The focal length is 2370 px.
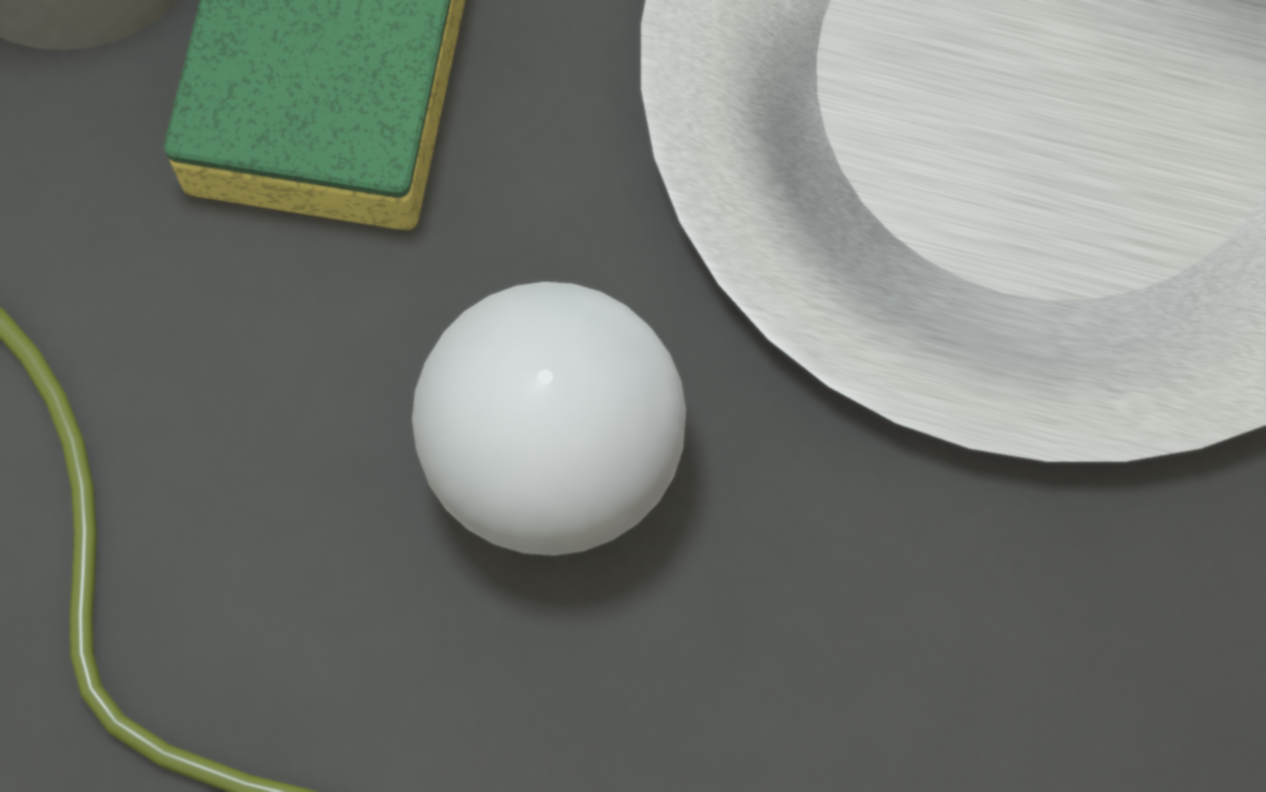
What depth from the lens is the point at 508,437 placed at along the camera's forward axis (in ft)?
1.795

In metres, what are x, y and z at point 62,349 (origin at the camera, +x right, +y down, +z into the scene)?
(-0.149, -0.012, 0.619)

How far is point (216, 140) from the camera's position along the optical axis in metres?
0.606

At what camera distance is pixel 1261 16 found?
25.40 inches

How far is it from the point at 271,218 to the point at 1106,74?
228 millimetres

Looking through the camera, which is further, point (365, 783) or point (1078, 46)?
point (1078, 46)

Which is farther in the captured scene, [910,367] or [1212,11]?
[1212,11]

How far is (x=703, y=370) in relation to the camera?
61.8cm

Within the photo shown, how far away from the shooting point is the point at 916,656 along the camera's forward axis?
23.45 inches

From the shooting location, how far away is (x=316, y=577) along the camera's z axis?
601mm

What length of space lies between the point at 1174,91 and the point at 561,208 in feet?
0.552

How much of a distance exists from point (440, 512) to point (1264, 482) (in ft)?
0.696

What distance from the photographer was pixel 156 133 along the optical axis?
0.638 metres

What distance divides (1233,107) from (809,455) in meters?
0.151

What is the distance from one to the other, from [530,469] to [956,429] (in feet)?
0.382

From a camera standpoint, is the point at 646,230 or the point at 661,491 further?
the point at 646,230

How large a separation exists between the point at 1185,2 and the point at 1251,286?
8.5 centimetres

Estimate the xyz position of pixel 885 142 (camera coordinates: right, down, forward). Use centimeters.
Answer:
(6.8, -6.8, 63.4)

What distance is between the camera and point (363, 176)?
603mm

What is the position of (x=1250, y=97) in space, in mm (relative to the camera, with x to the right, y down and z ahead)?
(166, -80, 638)

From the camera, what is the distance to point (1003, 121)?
635 millimetres
